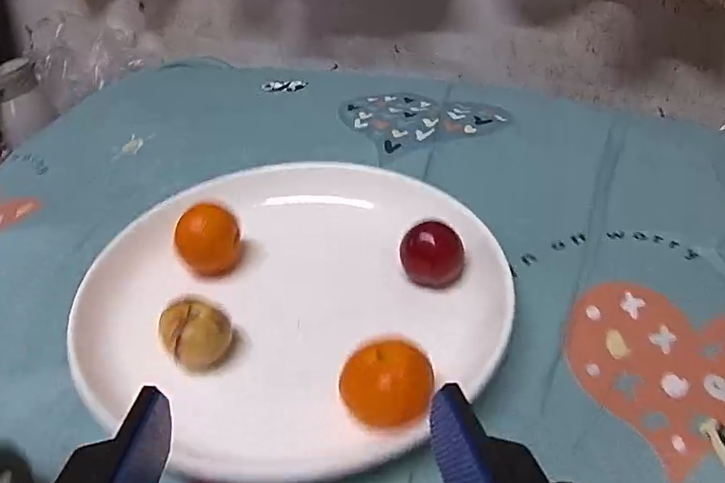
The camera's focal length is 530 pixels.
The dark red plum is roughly 3.9 cm across.
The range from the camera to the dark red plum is 30.2 cm.
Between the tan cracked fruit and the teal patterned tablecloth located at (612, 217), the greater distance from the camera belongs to the teal patterned tablecloth.
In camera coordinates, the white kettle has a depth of 91.8 cm.
